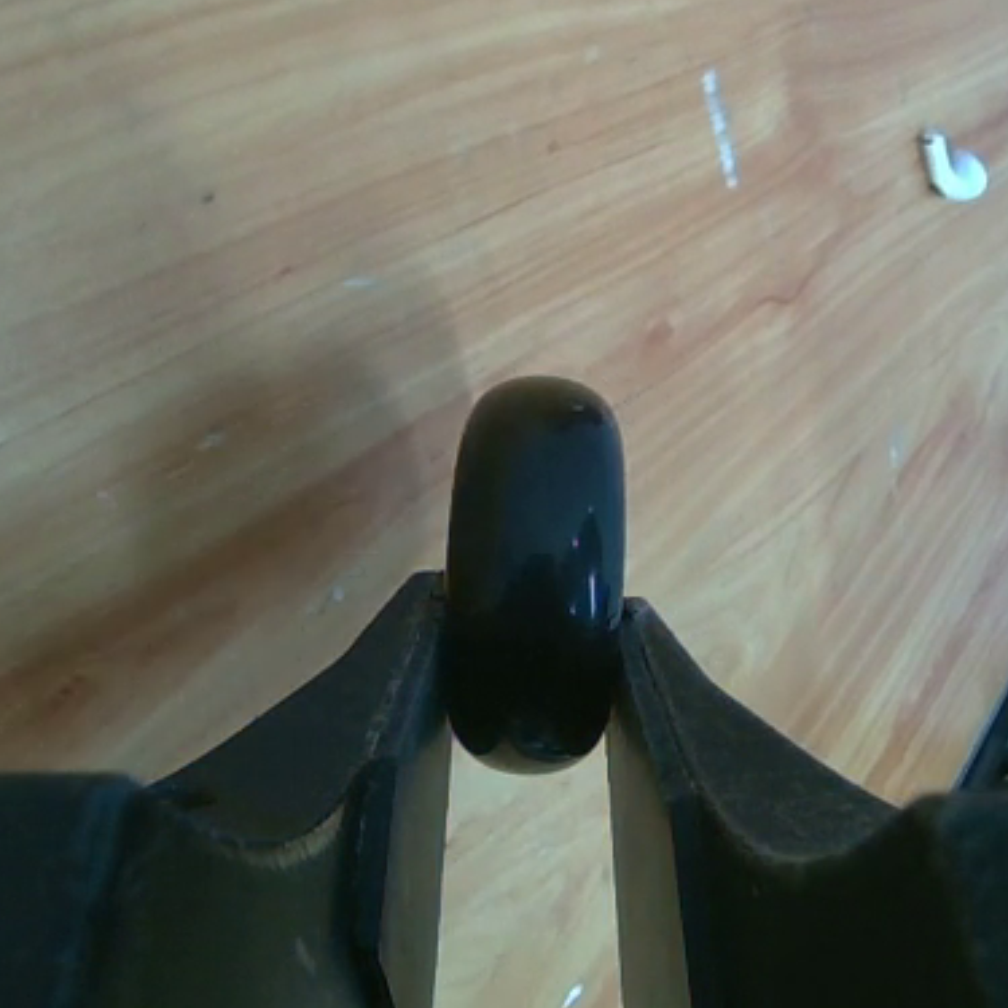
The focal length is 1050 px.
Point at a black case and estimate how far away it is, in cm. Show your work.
Pixel: (533, 536)
Edge pixels: (527, 773), (542, 378)
Size in the image = √((542 − 527)² + (773 − 378)²) = 395 px
Actual size ≈ 4.5 cm
Distance = focal length × actual size ÷ size in the image = 1050 × 4.5 ÷ 395 = 12.0 cm
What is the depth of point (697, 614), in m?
0.243
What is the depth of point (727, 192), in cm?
22.9
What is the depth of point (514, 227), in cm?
17.6
